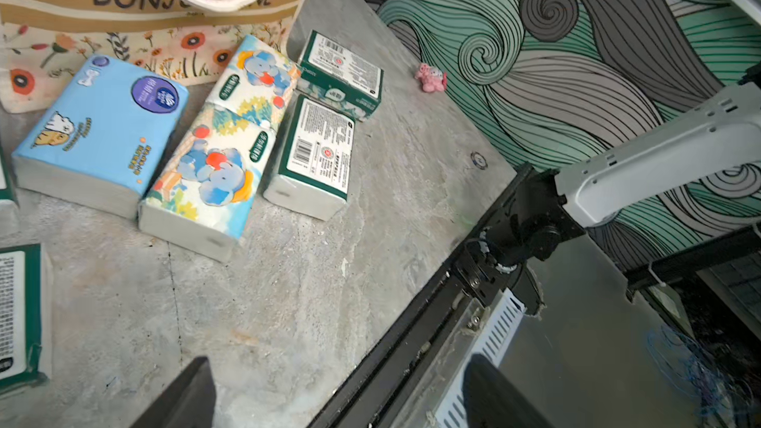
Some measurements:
side offset from the fingertips to the light blue pack	left: 21.7 cm
forward gap from the fingertips along the tool axis to the light blue pack	24.0 cm
